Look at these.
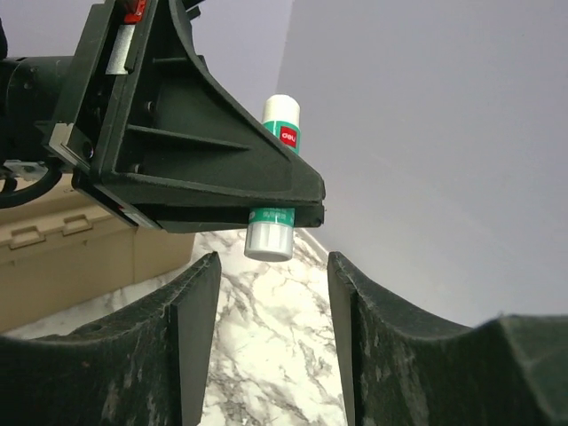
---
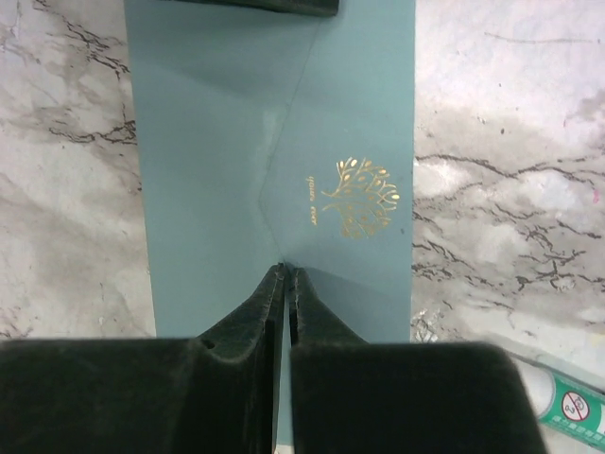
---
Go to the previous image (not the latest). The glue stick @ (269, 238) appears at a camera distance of 0.14 m.
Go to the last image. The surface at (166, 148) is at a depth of 0.15 m.
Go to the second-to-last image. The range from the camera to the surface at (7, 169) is 0.16 m.
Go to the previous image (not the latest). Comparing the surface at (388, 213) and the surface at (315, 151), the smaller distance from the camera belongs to the surface at (388, 213).
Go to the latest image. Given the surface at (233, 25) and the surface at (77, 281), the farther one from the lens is the surface at (77, 281).
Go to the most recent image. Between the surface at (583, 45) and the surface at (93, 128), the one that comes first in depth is the surface at (583, 45).
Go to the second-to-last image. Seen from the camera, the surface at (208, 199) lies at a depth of 0.14 m.
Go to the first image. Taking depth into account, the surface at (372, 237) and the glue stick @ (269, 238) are 0.55 m apart.
